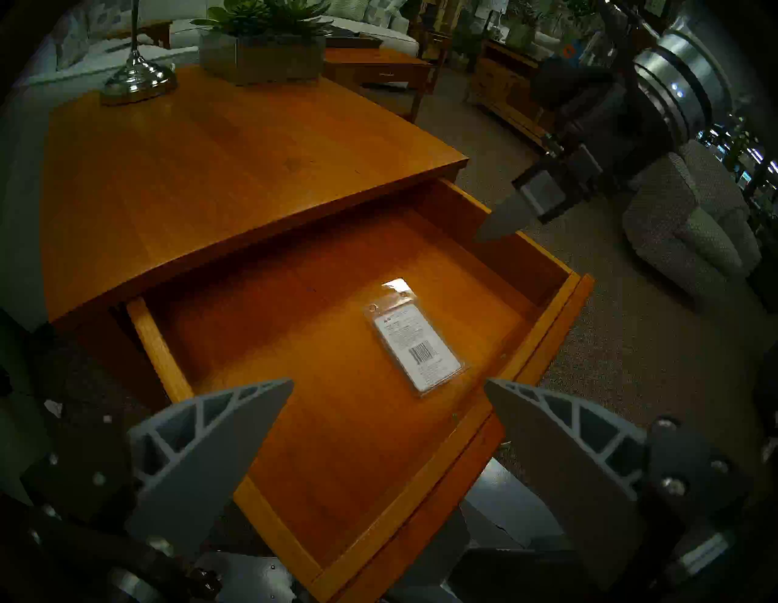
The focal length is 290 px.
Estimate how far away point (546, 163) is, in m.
0.19
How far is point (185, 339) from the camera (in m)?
0.28
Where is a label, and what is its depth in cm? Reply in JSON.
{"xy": [428, 361], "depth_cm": 31.6}
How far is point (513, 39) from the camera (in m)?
2.35
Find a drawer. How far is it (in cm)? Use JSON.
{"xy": [355, 451], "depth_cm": 26.0}
